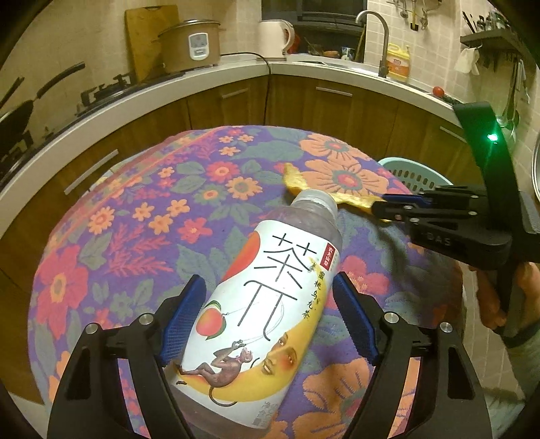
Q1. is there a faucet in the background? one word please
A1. yes

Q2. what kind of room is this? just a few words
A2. a home kitchen

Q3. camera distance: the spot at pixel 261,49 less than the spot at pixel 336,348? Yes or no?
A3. No

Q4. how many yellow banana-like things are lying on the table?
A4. there's one yellow banana-like thing on the table.

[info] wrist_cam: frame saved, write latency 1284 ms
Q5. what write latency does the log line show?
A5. the log line shows a write latency of 1284 ms.

